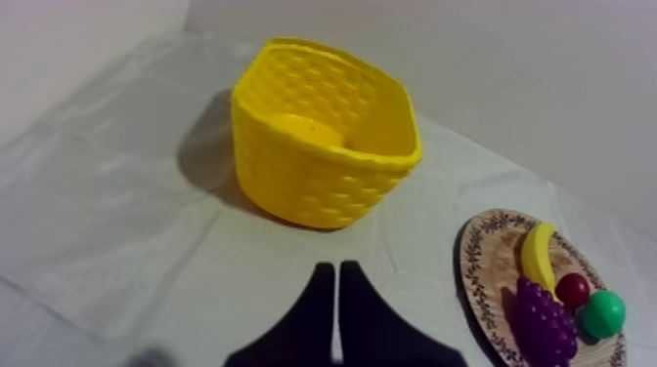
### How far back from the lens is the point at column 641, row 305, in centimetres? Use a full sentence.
The point at column 641, row 305 is at a depth of 43.9 centimeters.

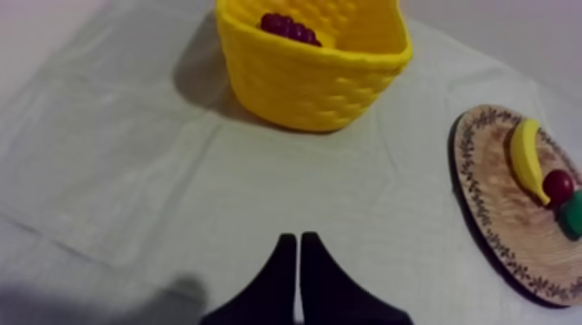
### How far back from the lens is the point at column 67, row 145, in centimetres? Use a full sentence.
The point at column 67, row 145 is at a depth of 29.6 centimeters.

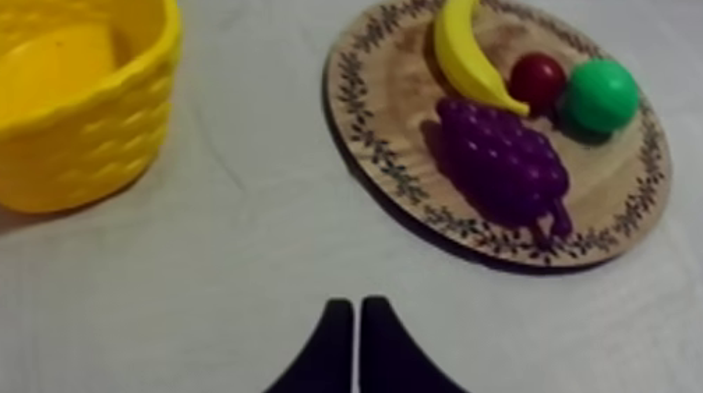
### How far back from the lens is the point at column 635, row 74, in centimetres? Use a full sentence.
The point at column 635, row 74 is at a depth of 49.5 centimeters.

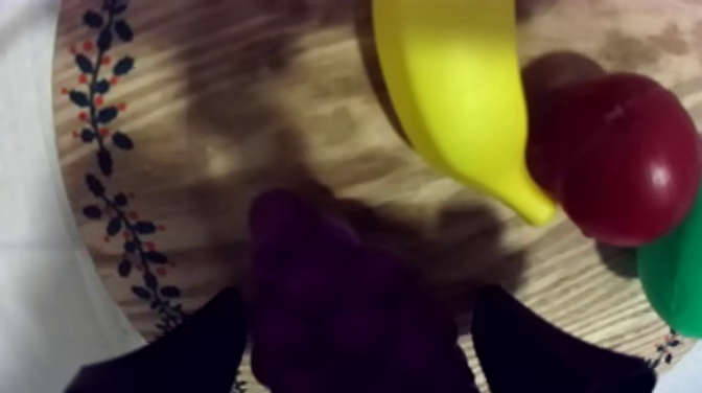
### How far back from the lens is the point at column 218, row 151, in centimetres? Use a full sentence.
The point at column 218, row 151 is at a depth of 12.6 centimeters.

